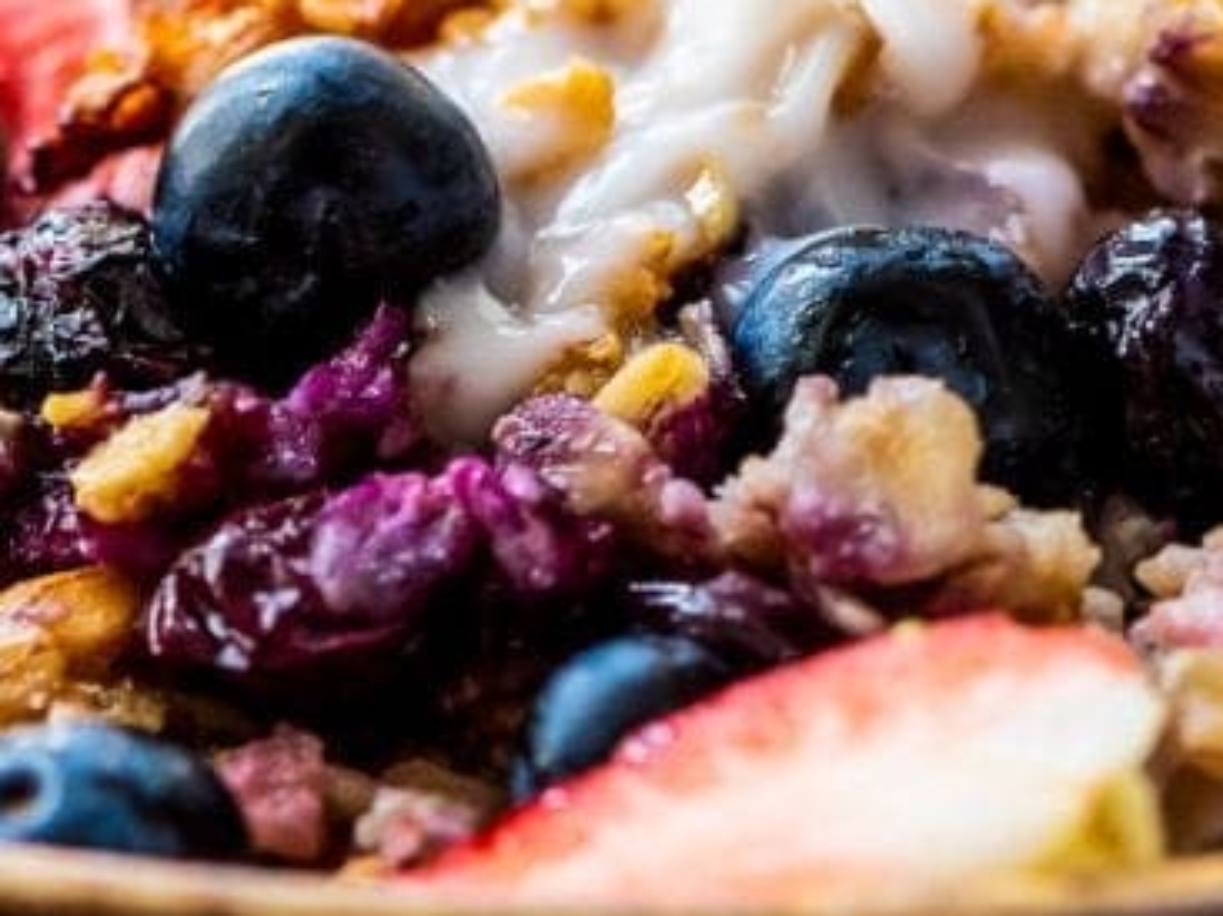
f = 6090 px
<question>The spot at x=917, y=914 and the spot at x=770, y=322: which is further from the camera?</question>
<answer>The spot at x=770, y=322.</answer>
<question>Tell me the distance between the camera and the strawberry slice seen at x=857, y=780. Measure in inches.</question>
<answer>9.2 inches.</answer>
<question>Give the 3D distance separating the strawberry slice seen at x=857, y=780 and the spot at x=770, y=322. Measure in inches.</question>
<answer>1.4 inches.</answer>
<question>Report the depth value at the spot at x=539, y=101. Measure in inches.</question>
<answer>11.1 inches.</answer>
